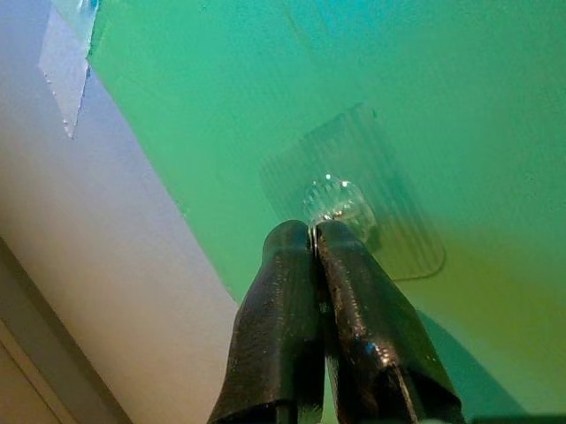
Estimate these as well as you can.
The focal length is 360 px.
depth check: the spot at (x=383, y=191) vs the spot at (x=202, y=111), which is farther
Answer in a sentence. -> The spot at (x=202, y=111) is the farther one.
How far from the spot at (x=202, y=111) is the spot at (x=220, y=62)? A rough figure will do. Answer in a sentence. -> It comes to 2cm.
Estimate, in the real 3D scene, the distance from the spot at (x=92, y=62) to the spot at (x=383, y=191). A rough figure will do. Tell me briefly. -> Best guess: 16cm.
Tell me how far into the scene the spot at (x=282, y=155) sits, measured from the camera. A rough figure will do. Tell me briefly. -> Looks like 12cm.
distance from the spot at (x=282, y=155) to the spot at (x=72, y=208)? A rough figure will do. Tell me briefly. -> 27cm
How far into the scene is the spot at (x=72, y=208), counting from the camera? A rough figure will do. Tell me briefly. -> Roughly 31cm.
Is the spot at (x=479, y=326) farther from the camera than the spot at (x=92, y=62), or is it the other way around? Answer in a sentence. -> It would be the spot at (x=92, y=62).
